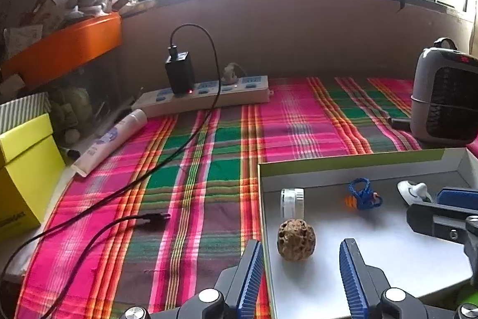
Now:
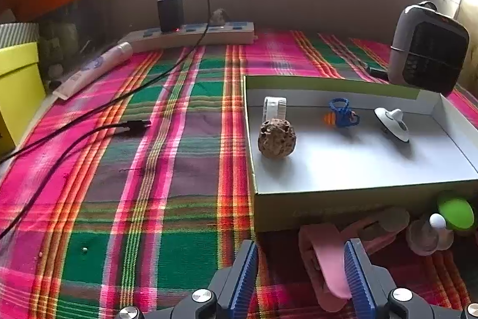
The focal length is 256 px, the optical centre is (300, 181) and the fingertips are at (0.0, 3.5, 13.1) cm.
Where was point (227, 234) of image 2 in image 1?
out of view
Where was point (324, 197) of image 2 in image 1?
out of view
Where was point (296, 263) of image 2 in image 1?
out of view
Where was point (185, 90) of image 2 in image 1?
[201, 171]
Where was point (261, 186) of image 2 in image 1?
[280, 309]
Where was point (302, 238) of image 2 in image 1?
out of view
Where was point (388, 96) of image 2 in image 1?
[411, 162]
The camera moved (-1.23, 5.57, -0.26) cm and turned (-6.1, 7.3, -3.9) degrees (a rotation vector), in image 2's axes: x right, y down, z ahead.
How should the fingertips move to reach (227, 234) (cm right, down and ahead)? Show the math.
Same point in image 1: out of view, so can't triangulate
Depth by eye ~ 14.9 cm
Right of the camera ~ -4.5 cm
Down from the camera ~ 3.2 cm
From the fingertips = (right, down, depth) - fingertips = (-4.5, 3.2, 14.9) - (0.0, 3.5, 13.1) = (-4.5, -0.3, 1.8) cm
Between the fingers? no
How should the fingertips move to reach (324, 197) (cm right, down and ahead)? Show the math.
Same point in image 1: out of view, so can't triangulate
Depth by eye ~ 13.7 cm
Right of the camera = (x - centre x) * depth / focal length = (324 - 300) * 13.7 / 256 = 1.3 cm
Down from the camera = (y - centre y) * depth / focal length = (197 - 181) * 13.7 / 256 = 0.9 cm
From the fingertips = (right, down, depth) - fingertips = (1.3, 0.9, 13.7) - (0.0, 3.5, 13.1) = (1.3, -2.6, 0.6) cm
Between the fingers? no
